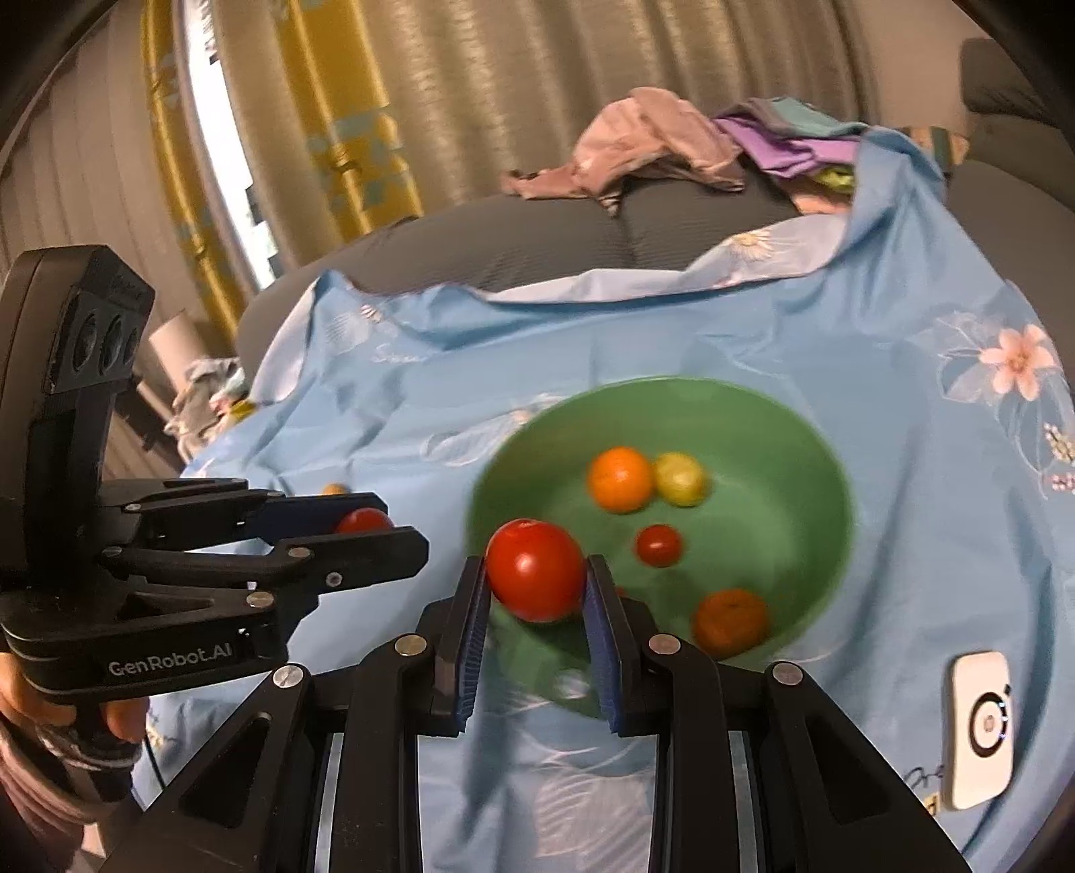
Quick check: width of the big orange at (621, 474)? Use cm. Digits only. 4.4
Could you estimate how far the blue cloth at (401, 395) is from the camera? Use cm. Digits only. 50.9
